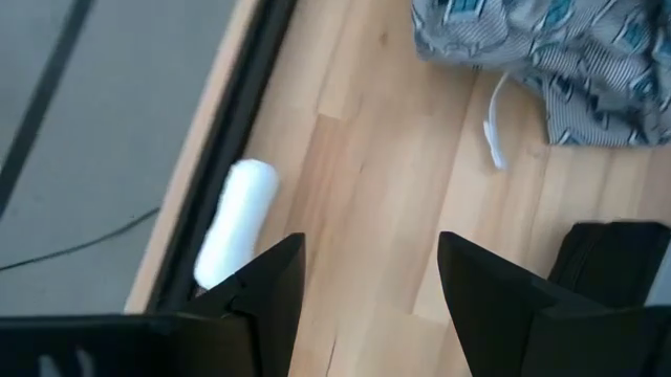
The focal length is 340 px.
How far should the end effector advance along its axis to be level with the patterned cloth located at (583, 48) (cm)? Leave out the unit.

7.4

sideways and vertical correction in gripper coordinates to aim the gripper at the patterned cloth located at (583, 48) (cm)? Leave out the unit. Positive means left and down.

[-10.4, -6.5]

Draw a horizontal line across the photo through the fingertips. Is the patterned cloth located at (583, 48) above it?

yes

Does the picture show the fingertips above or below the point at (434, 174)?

below

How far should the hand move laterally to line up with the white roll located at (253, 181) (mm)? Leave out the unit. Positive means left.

59

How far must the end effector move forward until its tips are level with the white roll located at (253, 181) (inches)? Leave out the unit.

3.5

